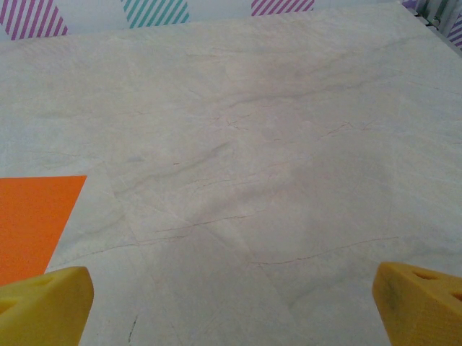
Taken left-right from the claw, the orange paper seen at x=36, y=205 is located 13.9 cm left.
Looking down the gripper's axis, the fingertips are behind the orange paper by 10.3 cm.
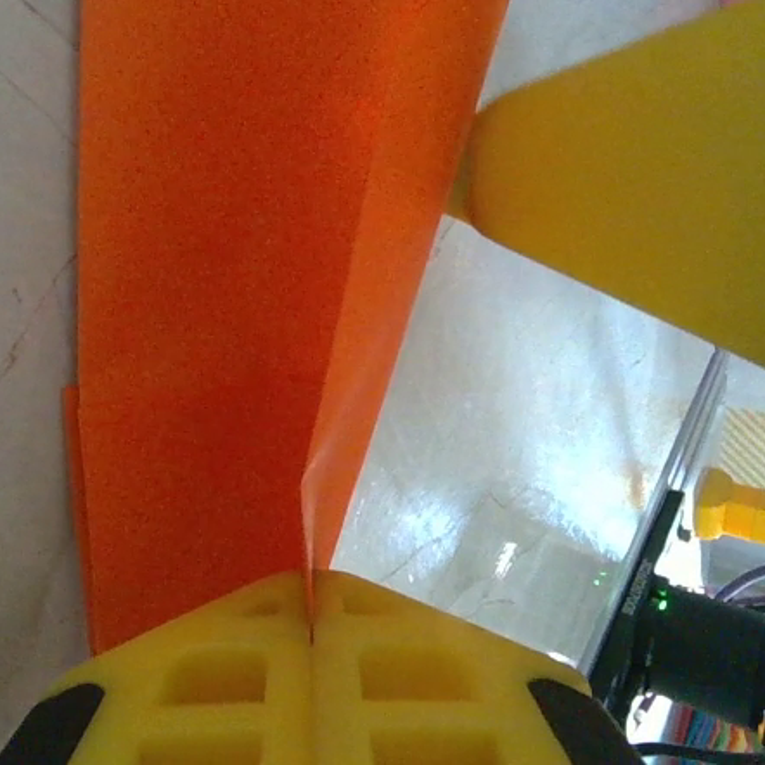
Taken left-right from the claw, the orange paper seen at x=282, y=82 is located 0.4 cm left.
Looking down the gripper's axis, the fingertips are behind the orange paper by 3.6 cm.
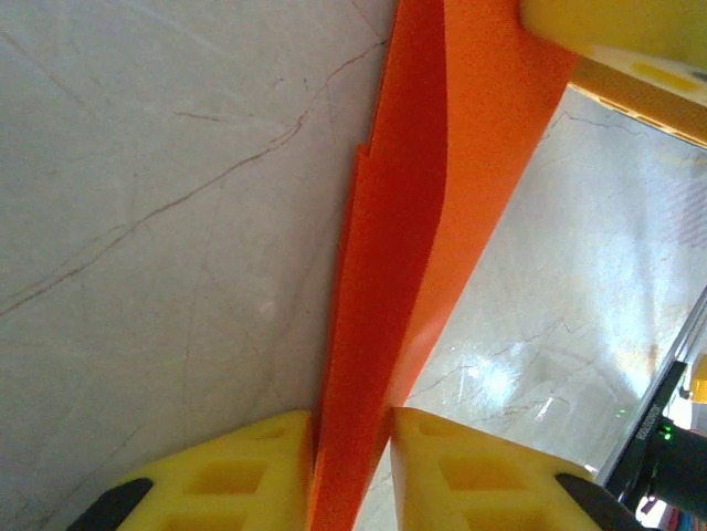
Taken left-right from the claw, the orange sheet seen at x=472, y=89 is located 2.7 cm right.
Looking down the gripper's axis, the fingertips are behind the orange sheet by 3.4 cm.
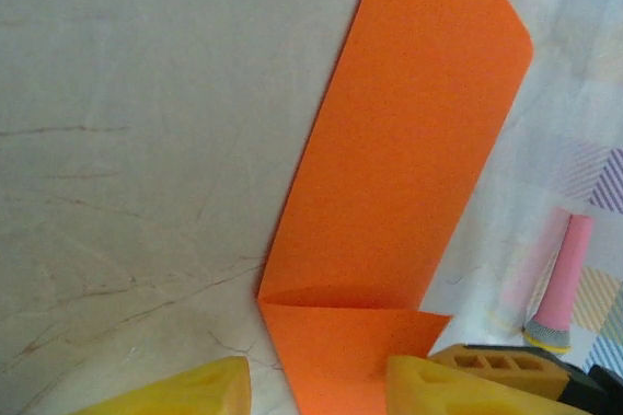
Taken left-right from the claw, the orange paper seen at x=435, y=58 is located 3.3 cm right.
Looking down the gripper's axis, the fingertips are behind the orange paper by 5.9 cm.
